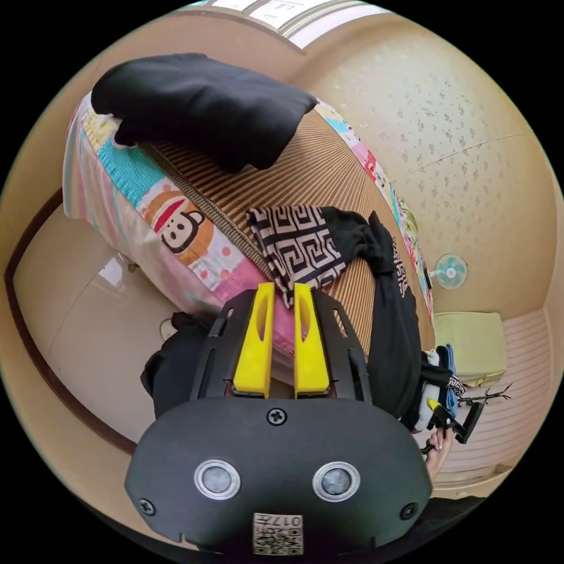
closest to lens, pixel [348, 251] or pixel [181, 184] - pixel [181, 184]
depth order pixel [378, 252] vs pixel [409, 183] - farther - pixel [409, 183]
pixel [386, 254] range from camera - 31.3 centimeters
